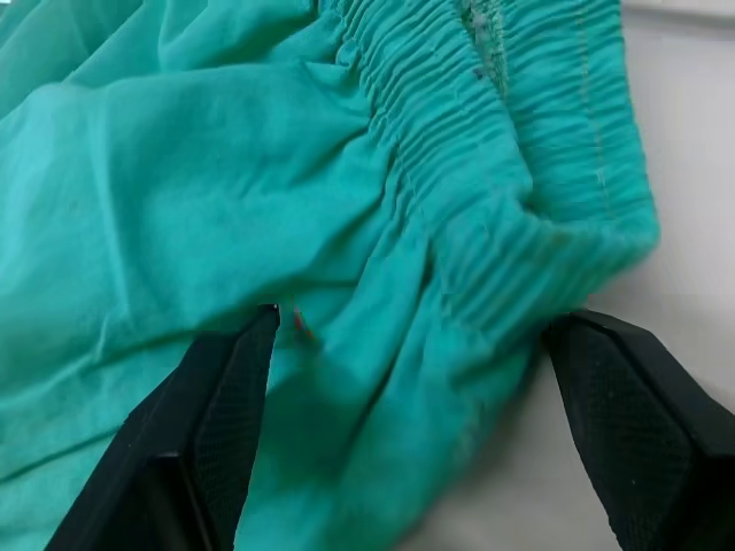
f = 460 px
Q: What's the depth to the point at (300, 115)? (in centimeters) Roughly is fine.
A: Its depth is about 11 cm.
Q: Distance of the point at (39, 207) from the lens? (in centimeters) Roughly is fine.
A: The point at (39, 207) sits about 10 cm away.
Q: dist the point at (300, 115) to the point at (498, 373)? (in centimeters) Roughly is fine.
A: roughly 7 cm
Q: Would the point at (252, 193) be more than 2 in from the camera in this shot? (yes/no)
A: Yes.
